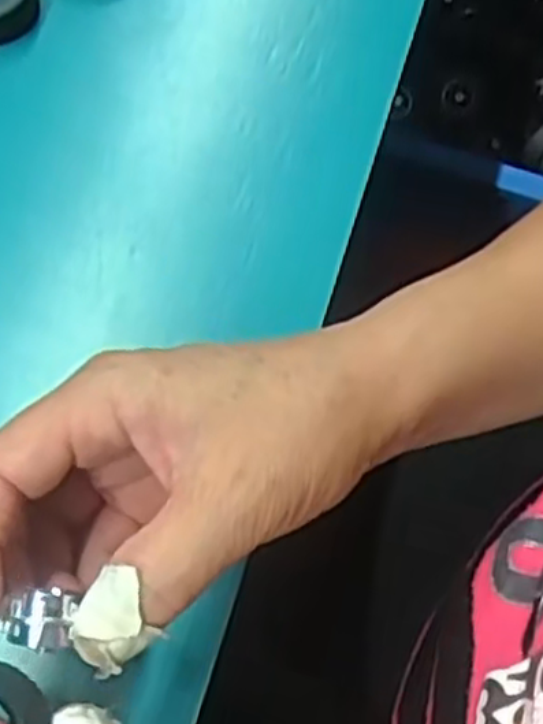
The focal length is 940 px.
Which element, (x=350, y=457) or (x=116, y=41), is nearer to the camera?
(x=350, y=457)

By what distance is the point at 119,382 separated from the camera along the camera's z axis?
253 millimetres

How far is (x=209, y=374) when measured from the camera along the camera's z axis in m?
0.257

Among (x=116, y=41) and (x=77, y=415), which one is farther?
(x=116, y=41)

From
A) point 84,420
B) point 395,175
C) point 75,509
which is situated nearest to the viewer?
point 84,420

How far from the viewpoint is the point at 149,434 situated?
0.828 ft

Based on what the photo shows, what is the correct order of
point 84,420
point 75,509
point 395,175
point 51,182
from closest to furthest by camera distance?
point 84,420 → point 75,509 → point 51,182 → point 395,175

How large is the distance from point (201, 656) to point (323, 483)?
0.082 meters

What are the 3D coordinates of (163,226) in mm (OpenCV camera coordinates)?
(-40, -50, 353)

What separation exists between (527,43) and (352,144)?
380 millimetres

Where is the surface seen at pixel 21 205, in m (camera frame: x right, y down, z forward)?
(-0.097, -0.060, 0.366)

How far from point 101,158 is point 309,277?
0.098 meters

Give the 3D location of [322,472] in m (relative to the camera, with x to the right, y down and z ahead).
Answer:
(0.013, 0.029, 0.250)

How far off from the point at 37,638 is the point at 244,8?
273mm

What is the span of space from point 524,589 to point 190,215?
0.177 meters

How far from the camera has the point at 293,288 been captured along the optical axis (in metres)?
0.340

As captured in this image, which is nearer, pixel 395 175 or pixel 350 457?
pixel 350 457

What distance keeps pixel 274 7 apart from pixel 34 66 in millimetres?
100

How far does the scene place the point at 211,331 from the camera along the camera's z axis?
0.341m

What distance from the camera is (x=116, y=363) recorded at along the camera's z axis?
0.838ft

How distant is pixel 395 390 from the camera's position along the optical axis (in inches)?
10.54

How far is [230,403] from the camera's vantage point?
252mm

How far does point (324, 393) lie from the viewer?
257 mm
